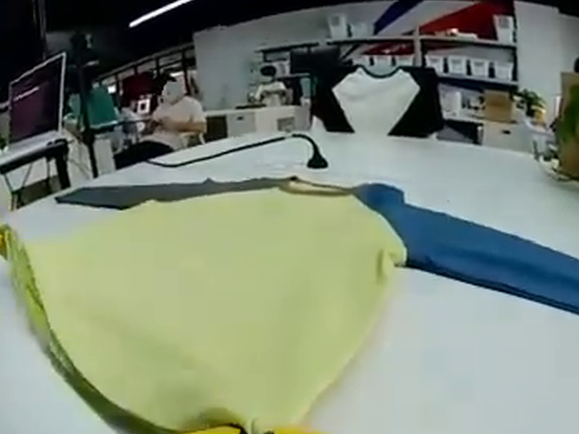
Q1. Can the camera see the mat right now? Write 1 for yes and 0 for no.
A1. 0

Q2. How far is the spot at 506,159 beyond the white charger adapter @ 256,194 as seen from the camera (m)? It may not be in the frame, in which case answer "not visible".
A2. not visible

